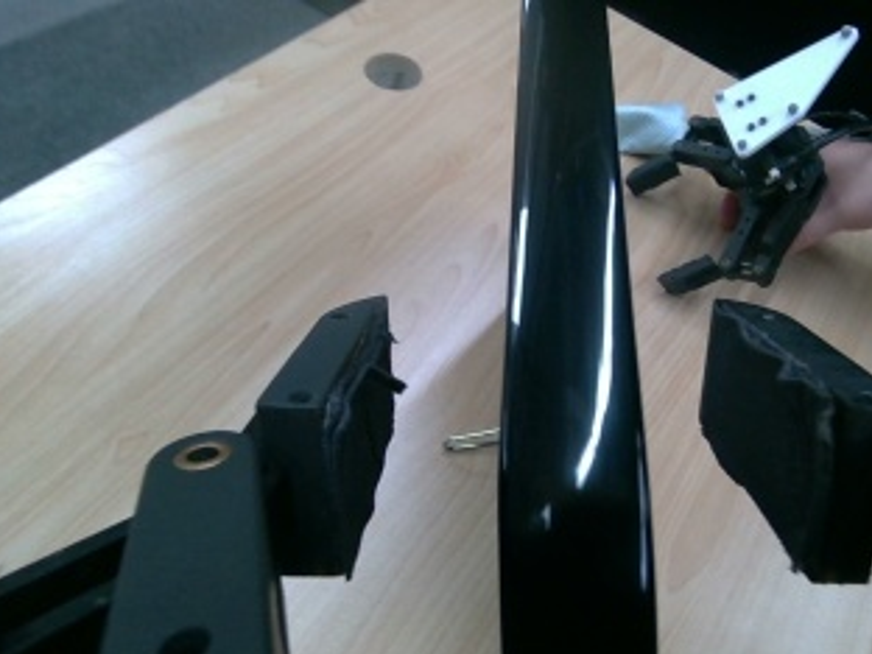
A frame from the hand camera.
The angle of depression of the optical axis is 58°.
